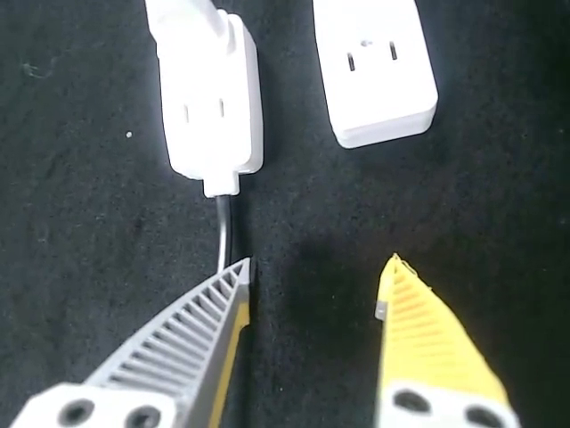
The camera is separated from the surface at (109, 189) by 15.3 cm.
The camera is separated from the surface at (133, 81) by 15.5 cm.
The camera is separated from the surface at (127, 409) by 6.9 cm.
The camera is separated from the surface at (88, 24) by 16.2 cm.
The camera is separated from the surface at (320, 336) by 13.2 cm.
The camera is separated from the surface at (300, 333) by 13.4 cm.
